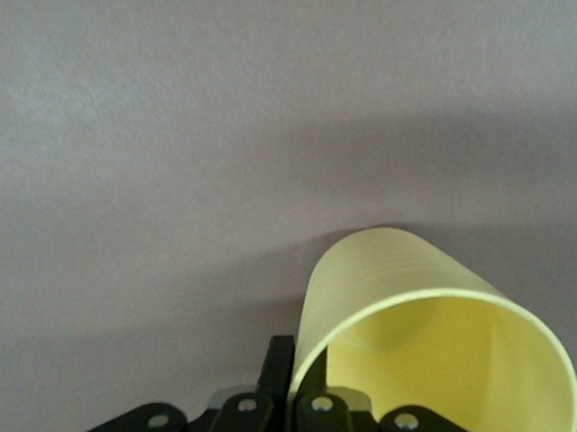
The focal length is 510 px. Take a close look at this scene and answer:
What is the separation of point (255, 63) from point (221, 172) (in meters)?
0.044

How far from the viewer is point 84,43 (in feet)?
0.642

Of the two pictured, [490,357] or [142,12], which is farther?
[142,12]

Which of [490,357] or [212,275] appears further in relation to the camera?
[212,275]

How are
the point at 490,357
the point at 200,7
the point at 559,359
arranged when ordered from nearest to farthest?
the point at 559,359 < the point at 490,357 < the point at 200,7

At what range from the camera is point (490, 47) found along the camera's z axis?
0.631 feet

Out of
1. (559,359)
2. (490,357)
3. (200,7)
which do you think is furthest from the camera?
(200,7)

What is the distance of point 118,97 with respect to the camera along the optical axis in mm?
199

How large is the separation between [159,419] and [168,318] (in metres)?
0.102

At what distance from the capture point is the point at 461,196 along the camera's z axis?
0.203 metres

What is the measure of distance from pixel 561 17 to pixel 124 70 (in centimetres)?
17.2

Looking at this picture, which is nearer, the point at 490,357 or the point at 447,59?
the point at 490,357

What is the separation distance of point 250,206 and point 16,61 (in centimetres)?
10.4

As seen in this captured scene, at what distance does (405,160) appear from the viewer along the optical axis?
20.1 centimetres

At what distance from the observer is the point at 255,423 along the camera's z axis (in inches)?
4.50

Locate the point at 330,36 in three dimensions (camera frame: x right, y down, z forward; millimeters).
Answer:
(16, -70, 193)

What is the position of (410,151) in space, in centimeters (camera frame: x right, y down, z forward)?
(4.9, -2.6, 20.0)

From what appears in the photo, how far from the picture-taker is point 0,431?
8.79 inches

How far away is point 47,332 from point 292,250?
0.343ft

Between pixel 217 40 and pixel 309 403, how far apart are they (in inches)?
5.40

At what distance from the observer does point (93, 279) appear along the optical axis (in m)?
0.211

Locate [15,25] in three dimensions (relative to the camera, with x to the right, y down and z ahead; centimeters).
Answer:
(-10.2, -7.2, 19.5)

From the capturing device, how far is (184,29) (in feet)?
0.636
